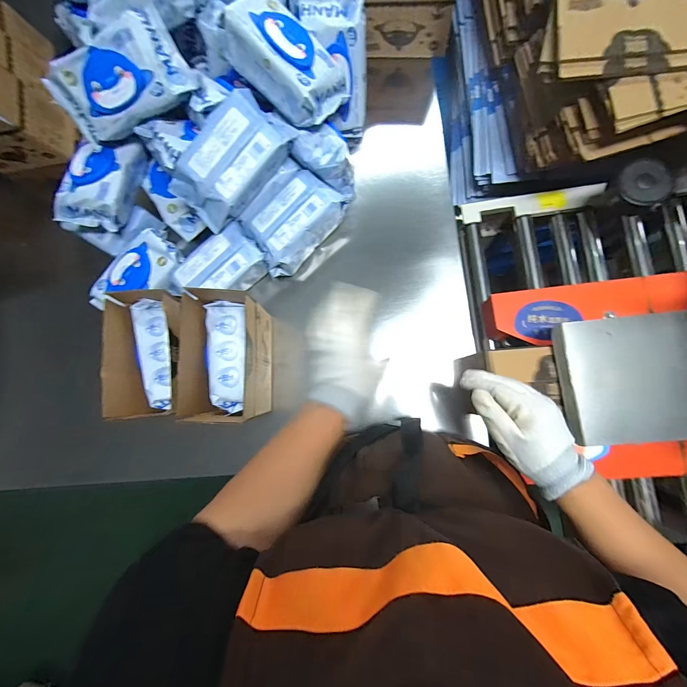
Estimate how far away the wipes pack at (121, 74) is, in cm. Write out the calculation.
Edges: (59, 104), (170, 34)
Physical size ≈ 21.2 cm
Size in the image = √((170 − 59)² + (104 − 34)²) = 131 px
Focal length ≈ 320 px
Distance from the camera = focal length × physical size / size in the image = 320 × 21.2 / 131 = 51.8 cm
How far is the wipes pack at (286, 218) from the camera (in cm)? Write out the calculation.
Edges: (343, 194), (272, 277)
Physical size ≈ 20.7 cm
Size in the image = √((343 − 272)² + (277 − 194)²) = 109 px
Distance from the camera = focal length × physical size / size in the image = 320 × 20.7 / 109 = 60.8 cm
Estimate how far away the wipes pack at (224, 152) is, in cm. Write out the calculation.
Edges: (267, 113), (189, 204)
Physical size ≈ 20.4 cm
Size in the image = √((267 − 189)² + (204 − 113)²) = 120 px
Distance from the camera = focal length × physical size / size in the image = 320 × 20.4 / 120 = 54.4 cm
